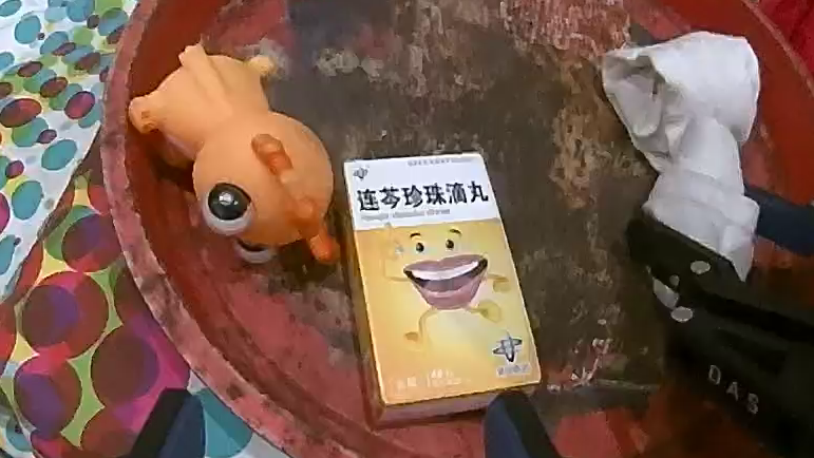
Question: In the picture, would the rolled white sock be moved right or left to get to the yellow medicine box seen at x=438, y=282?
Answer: Left

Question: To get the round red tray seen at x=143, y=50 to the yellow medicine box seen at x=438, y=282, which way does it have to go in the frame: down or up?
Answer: Down

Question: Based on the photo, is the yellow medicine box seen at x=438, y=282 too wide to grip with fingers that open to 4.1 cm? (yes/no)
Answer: Yes

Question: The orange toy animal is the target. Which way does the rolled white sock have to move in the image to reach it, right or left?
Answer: Left

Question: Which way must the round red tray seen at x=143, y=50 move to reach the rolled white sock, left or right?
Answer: Right

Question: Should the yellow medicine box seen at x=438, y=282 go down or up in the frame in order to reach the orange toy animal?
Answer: Up

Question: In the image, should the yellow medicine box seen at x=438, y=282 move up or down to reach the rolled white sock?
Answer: Up

